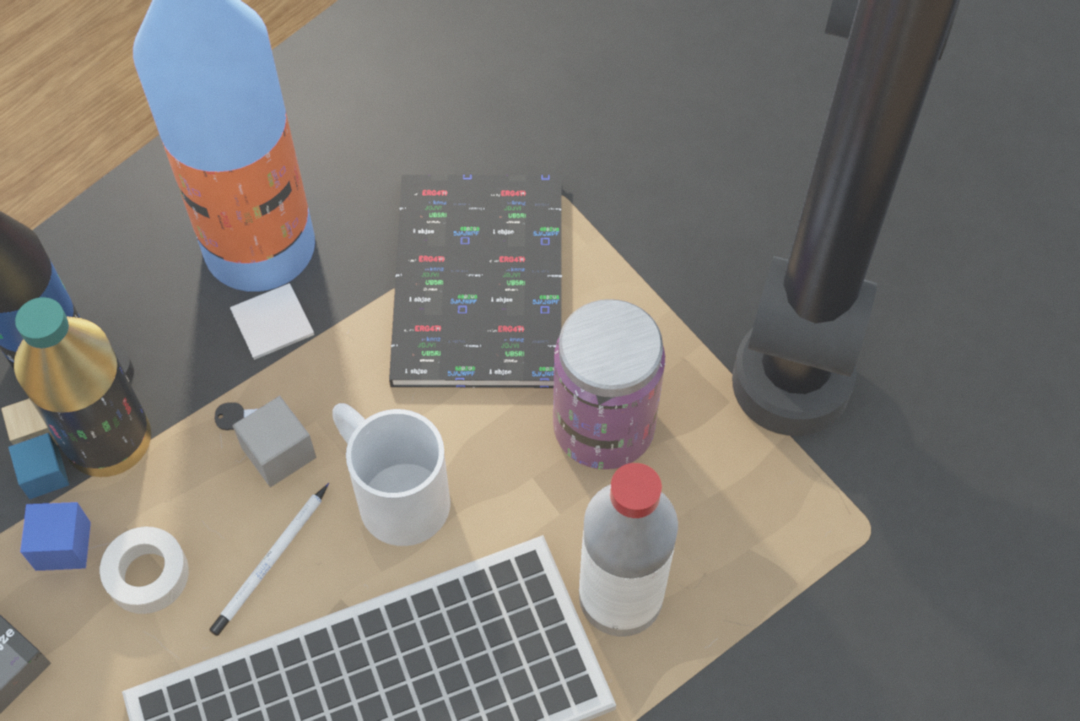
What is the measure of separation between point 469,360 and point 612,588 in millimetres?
242

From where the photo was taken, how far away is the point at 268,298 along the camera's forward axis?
1.144 m

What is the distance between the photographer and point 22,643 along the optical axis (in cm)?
98.5

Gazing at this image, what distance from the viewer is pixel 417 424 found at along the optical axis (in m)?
1.013

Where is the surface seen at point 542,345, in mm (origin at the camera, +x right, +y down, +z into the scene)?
(2, -11, 1114)

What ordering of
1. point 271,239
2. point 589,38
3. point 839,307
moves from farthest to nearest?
point 589,38 → point 271,239 → point 839,307

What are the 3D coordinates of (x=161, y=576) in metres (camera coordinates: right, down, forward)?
(-0.259, 0.148, 1.017)

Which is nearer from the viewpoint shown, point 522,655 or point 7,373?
point 522,655

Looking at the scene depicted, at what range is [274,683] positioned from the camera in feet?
3.223

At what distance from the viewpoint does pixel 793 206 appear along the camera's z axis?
119.2 cm

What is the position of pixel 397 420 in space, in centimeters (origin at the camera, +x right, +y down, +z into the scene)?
(-9.7, 4.1, 101.5)

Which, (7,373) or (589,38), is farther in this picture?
(589,38)

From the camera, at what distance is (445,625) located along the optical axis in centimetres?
100.2

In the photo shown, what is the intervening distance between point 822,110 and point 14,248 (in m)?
0.652

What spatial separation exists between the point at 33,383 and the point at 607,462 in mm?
394

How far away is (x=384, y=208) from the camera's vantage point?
1.190 meters

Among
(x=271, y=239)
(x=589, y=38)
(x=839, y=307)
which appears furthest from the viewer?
(x=589, y=38)

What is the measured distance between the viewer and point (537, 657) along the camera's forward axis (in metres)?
0.991

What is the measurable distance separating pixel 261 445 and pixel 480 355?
177 millimetres

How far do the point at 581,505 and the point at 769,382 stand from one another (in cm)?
16.2

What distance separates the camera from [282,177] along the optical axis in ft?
3.475

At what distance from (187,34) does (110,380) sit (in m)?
0.236

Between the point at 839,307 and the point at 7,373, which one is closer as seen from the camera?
the point at 839,307
